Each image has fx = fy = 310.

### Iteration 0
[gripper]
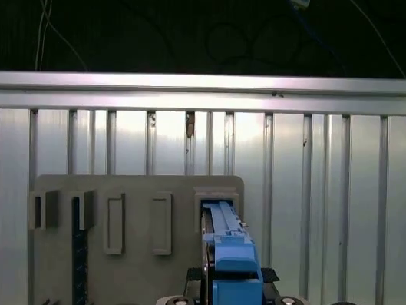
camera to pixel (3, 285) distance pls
30.9 centimetres.
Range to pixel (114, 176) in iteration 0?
30.2 centimetres.
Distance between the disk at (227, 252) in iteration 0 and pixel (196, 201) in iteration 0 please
14.3 centimetres.

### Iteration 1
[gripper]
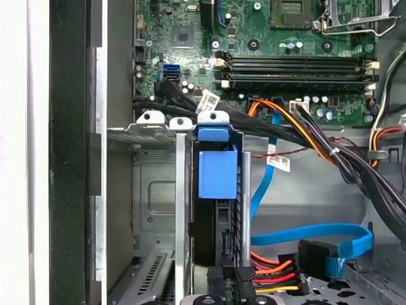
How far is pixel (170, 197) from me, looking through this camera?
32.1 centimetres.
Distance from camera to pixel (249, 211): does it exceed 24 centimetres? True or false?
False.
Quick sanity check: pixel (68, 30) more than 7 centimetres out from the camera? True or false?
True.
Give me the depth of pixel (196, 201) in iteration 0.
27.2 centimetres.
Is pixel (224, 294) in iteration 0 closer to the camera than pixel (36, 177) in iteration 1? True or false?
True.

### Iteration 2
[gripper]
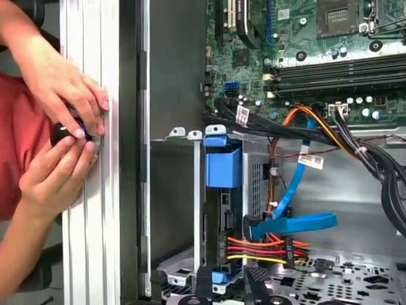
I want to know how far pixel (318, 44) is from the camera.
34.0 centimetres.
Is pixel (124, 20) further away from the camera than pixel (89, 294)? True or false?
False.
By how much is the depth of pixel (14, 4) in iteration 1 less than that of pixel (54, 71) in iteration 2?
14.9 centimetres.
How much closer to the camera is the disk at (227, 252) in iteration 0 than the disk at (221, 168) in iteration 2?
10.5 centimetres.
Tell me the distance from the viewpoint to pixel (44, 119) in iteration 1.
33.1 centimetres.
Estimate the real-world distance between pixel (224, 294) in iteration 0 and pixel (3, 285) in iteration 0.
29.5 centimetres.
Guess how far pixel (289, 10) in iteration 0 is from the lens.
111.7 centimetres.
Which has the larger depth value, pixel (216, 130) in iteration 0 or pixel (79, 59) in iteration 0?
Pixel (79, 59) in iteration 0.
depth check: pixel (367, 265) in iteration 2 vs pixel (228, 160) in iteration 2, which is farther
Pixel (367, 265) in iteration 2.
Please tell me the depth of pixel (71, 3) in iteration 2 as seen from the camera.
54.1 centimetres.
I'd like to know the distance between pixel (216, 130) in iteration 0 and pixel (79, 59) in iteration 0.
100.1 centimetres.
